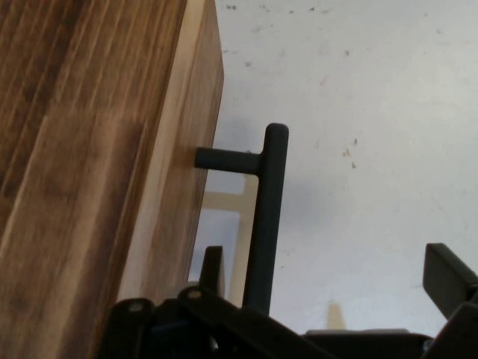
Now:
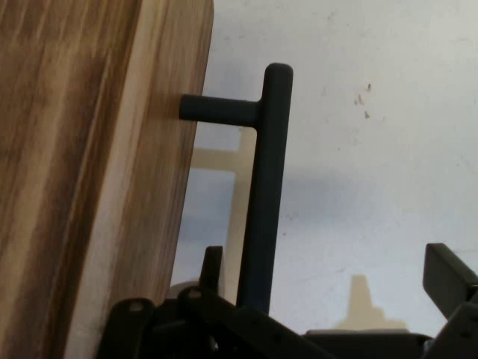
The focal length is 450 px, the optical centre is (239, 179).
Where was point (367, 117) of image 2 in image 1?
[354, 167]
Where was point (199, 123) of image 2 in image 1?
[209, 171]
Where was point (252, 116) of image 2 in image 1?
[254, 165]
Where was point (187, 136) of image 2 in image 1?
[199, 182]
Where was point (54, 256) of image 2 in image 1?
[101, 273]
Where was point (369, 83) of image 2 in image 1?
[355, 138]
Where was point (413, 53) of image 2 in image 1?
[393, 113]
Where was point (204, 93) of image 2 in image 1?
[214, 146]
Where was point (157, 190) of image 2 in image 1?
[176, 225]
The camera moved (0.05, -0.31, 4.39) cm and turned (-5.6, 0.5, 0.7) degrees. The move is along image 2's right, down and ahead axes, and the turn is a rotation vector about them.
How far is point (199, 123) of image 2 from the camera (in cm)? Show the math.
Same point in image 1: (209, 171)
Lens distortion: small
With the camera's turn undone = (209, 171) rotated by (5.6, -0.5, -0.7) degrees = (204, 127)
Shift in x = 204 - 199 = 5 px, too small to triangulate
Depth by eye ≈ 29.5 cm
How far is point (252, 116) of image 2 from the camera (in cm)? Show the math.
Same point in image 1: (254, 165)
Lens distortion: small
With the camera's turn undone = (254, 165) rotated by (5.6, -0.5, -0.7) degrees = (250, 121)
Shift in y = 121 - 116 = 5 px, too small to triangulate
Depth by eye ≈ 22.5 cm
